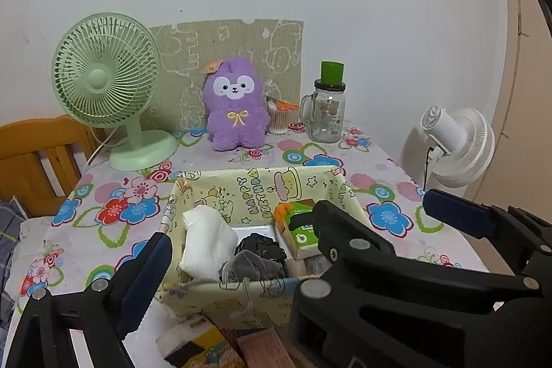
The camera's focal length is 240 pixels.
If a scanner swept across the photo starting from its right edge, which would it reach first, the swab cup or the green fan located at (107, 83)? the swab cup
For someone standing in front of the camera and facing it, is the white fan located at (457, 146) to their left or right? left
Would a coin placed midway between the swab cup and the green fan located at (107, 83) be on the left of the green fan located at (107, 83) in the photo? no
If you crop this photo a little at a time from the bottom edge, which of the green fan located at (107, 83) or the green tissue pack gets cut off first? the green tissue pack
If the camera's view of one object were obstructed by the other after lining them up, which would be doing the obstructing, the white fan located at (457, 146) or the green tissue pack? the green tissue pack
